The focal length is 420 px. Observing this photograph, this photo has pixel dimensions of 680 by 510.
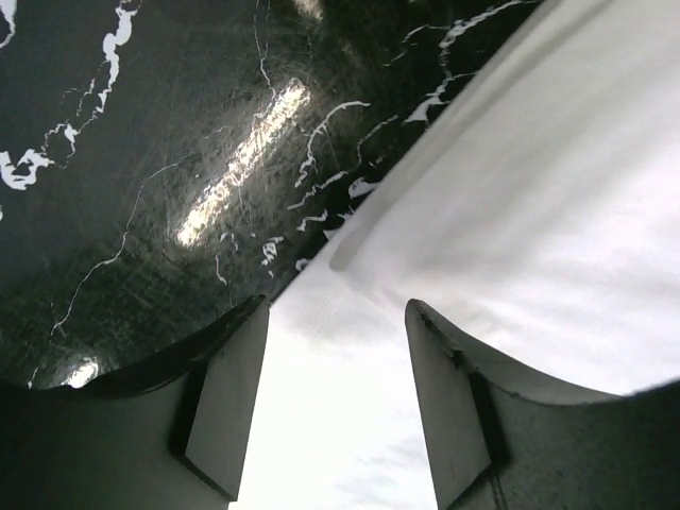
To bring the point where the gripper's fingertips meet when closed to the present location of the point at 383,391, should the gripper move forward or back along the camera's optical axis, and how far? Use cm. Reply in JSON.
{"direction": "forward", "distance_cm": 3.9}

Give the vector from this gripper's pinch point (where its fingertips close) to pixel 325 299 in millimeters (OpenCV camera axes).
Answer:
(-5, -2, 26)

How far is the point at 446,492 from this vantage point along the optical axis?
101 millimetres

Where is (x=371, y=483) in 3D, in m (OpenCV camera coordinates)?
(0.015, 0.113, 0.207)

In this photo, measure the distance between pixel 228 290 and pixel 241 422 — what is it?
70mm

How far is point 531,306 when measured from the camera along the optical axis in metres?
0.17

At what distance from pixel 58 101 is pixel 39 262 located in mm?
71

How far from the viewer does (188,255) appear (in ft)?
0.57

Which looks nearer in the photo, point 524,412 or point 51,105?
point 524,412

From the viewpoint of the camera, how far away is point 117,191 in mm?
167

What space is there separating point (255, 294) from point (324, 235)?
40mm

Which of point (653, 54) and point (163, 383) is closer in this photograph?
point (163, 383)

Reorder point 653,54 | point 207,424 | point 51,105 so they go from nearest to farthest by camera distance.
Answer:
point 207,424 < point 653,54 < point 51,105

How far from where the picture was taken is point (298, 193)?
162mm

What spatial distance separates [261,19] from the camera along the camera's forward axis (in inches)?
5.60

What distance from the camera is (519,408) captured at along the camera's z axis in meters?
0.06

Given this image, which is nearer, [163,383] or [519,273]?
[163,383]

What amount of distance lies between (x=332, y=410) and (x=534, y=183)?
5.19 inches

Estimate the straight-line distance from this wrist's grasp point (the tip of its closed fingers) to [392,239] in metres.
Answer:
0.04

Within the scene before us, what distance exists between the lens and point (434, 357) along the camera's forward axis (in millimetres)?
116

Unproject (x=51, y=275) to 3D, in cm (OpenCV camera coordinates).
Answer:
(-12.8, 0.7, 18.1)

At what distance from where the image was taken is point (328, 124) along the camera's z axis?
0.500 feet

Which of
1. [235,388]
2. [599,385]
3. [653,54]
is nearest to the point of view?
[235,388]

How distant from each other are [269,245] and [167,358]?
0.08 meters

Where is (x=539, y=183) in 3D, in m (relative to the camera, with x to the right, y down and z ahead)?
(0.074, -0.028, 0.154)

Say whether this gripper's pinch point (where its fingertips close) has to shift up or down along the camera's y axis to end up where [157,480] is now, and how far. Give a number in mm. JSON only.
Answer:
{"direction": "down", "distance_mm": 19}

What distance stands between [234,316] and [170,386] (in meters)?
0.05
